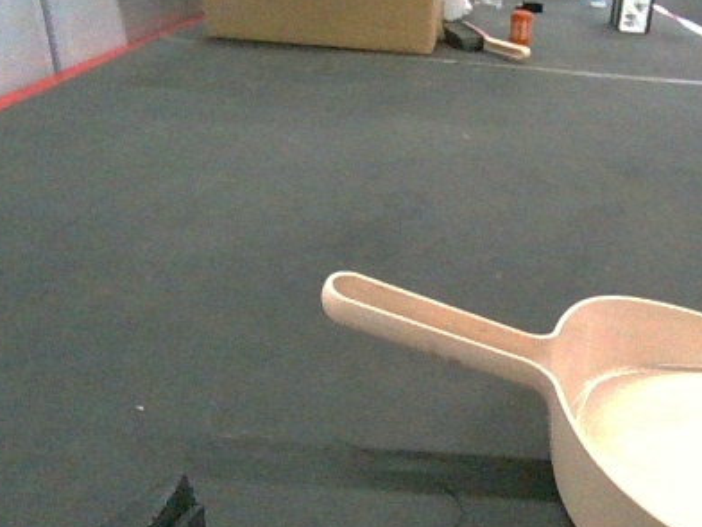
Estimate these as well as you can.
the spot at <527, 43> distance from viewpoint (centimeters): 156.3
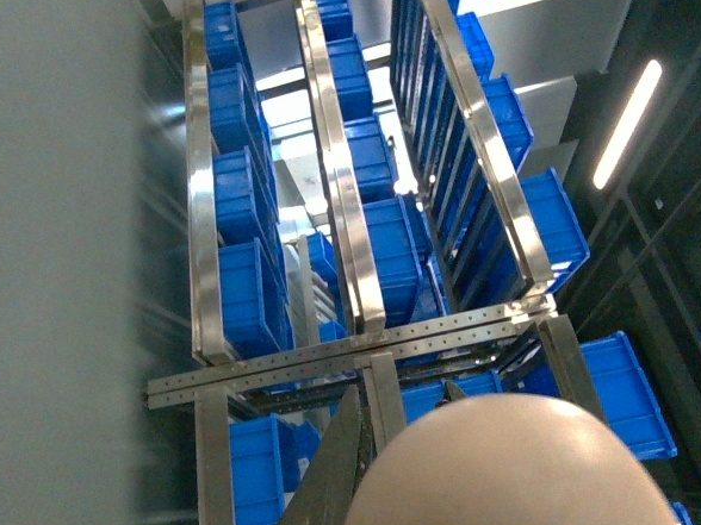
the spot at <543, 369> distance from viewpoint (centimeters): 151.9
